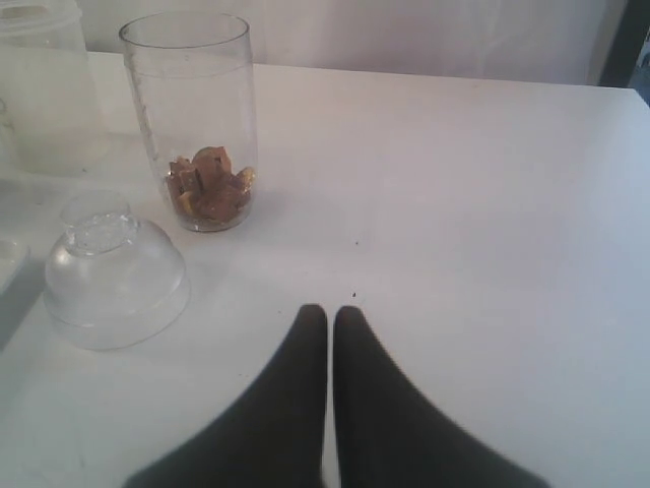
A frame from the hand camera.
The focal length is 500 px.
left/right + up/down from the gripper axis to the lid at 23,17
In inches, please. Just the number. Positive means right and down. -9.6, -3.5
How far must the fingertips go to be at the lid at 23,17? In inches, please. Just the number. 17.2
